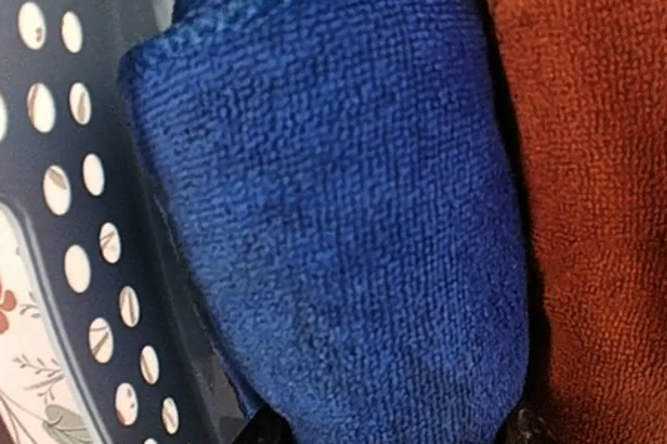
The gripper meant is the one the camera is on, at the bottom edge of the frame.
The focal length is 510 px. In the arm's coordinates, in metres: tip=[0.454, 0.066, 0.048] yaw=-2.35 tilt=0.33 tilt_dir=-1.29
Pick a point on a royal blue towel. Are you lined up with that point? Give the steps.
Royal blue towel: pixel (311, 109)
Spot straight below the gripper: (394, 424)
Offset right in the image ≈ -0.012 m
Offset up in the image ≈ 0.064 m
Image right, in the arm's axes = (cos(yaw), sin(yaw)) = (cos(-2.35), sin(-2.35)) = (-0.703, -0.711)
Image up, in the arm's axes = (-sin(yaw), cos(yaw)) = (0.711, -0.703)
Move = offset right · image right + offset up · image up = -0.012 · (-0.703, -0.711) + 0.064 · (0.711, -0.703) = (0.054, -0.036) m
Goal = tip + move = (0.454, 0.066) + (0.054, -0.036) = (0.508, 0.030) m
Distance to move = √(0.054² + (-0.036)²) = 0.065 m
Lined up (within 0.02 m)? 0.065 ≥ 0.02, so no
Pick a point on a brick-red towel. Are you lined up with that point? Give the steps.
Brick-red towel: pixel (646, 80)
Spot straight below the gripper: (394, 424)
Offset right in the image ≈ 0.032 m
Offset up in the image ≈ 0.067 m
Image right, in the arm's axes = (cos(yaw), sin(yaw)) = (cos(-2.35), sin(-2.35)) = (-0.703, -0.711)
Image up, in the arm's axes = (-sin(yaw), cos(yaw)) = (0.711, -0.703)
Move = offset right · image right + offset up · image up = 0.032 · (-0.703, -0.711) + 0.067 · (0.711, -0.703) = (0.025, -0.070) m
Goal = tip + move = (0.454, 0.066) + (0.025, -0.070) = (0.479, -0.004) m
Distance to move = √(0.025² + (-0.070)²) = 0.074 m
Lined up (within 0.02 m)? 0.074 ≥ 0.02, so no
